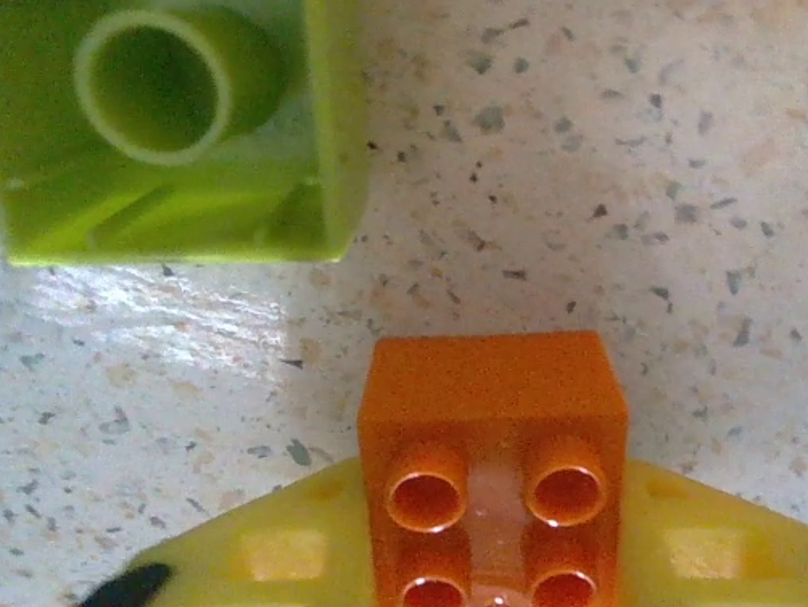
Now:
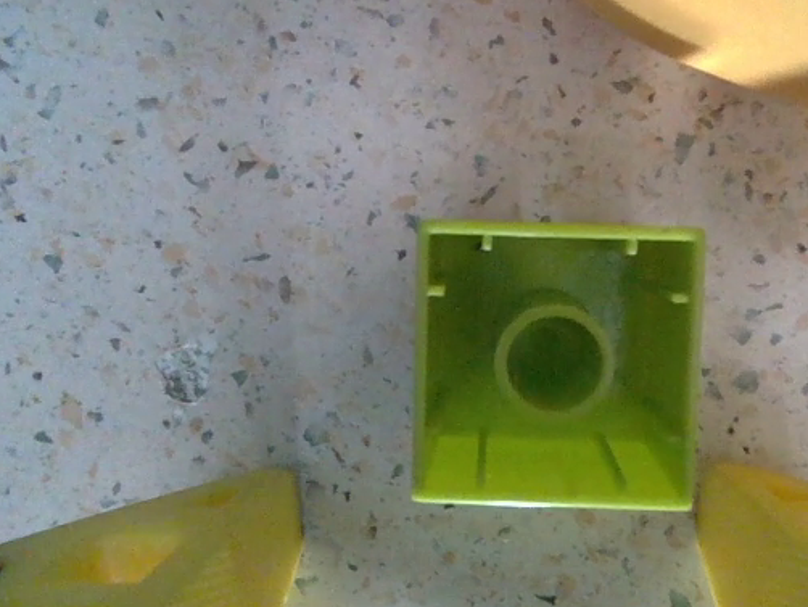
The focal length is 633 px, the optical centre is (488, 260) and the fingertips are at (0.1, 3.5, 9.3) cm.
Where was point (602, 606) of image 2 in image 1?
[352, 366]
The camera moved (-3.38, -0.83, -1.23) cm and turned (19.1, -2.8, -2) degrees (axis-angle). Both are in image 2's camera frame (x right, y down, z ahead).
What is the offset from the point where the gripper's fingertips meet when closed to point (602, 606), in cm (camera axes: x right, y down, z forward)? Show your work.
In image 1: (352, 366)
Lens distortion: small
Corrected for the turn = (352, 366) rotated by (-19.1, 2.8, 2) degrees = (362, 598)
Disparity in x = 362 - 602 = -240 px
Pixels from centre = 362 - 488 = -126 px
Depth = (focal length * move right - pixels from centre * move ahead) / disparity = (633 * (-3.38) - (-126) * (-1.23)) / (-240) = (-2139.54 - 154.98) / (-240) = -2294.52 / (-240) = 9.6 cm
Right of the camera = (x - centre x) * depth / focal length = (602 - 488) * 9.6 / 633 = 1.7 cm
Down from the camera = (y - centre y) * depth / focal length = (606 - 260) * 9.6 / 633 = 5.2 cm
Offset = (right, down, depth) - fingertips = (1.7, 5.2, 9.6) - (0.1, 3.5, 9.3) = (1.6, 1.7, 0.3) cm
Between the fingers? maybe
